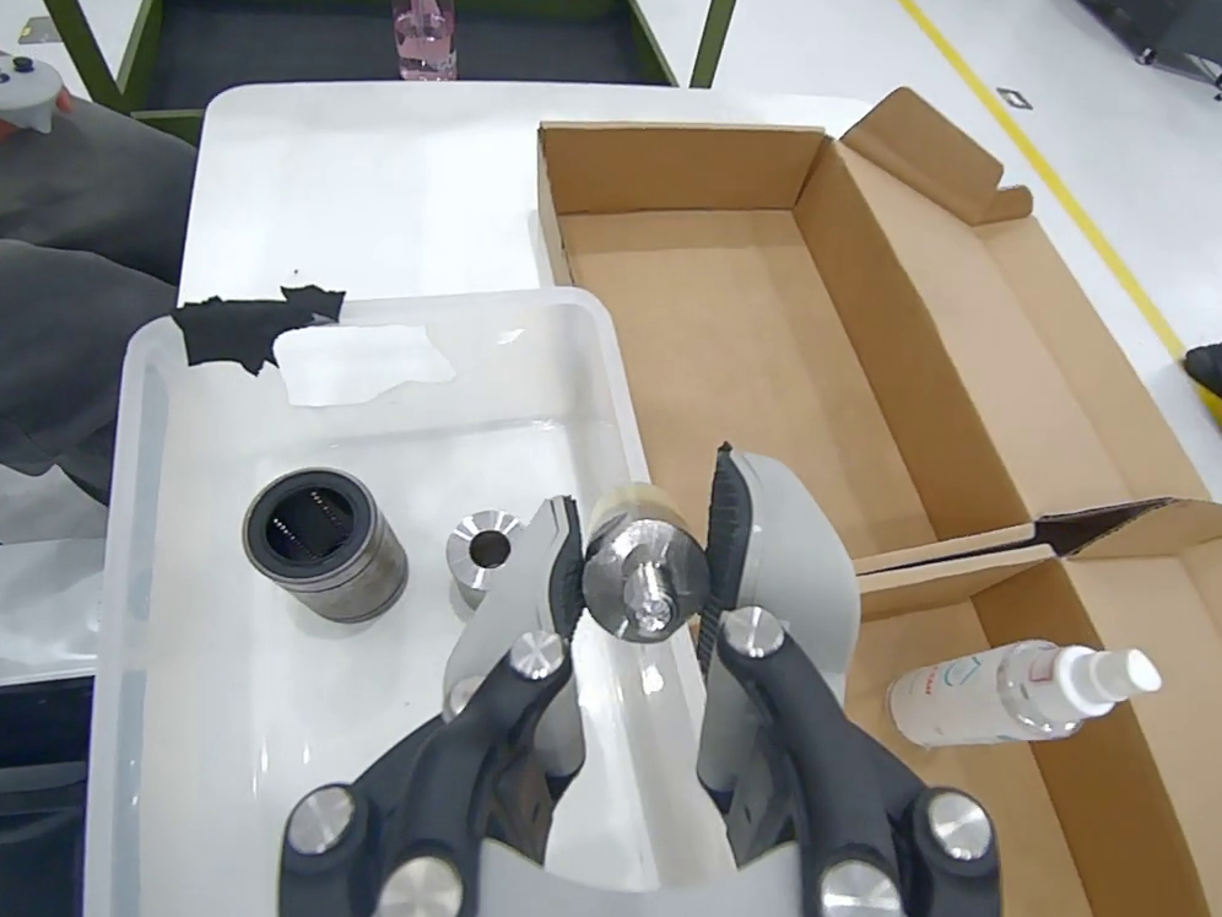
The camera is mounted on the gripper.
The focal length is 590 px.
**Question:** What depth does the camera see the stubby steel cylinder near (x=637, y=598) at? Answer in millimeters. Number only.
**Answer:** 113

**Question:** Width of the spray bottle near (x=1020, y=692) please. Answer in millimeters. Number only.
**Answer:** 42

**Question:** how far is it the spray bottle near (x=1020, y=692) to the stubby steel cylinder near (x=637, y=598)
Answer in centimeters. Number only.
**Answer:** 19.8

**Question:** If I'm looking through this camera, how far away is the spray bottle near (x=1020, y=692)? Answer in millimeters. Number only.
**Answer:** 230

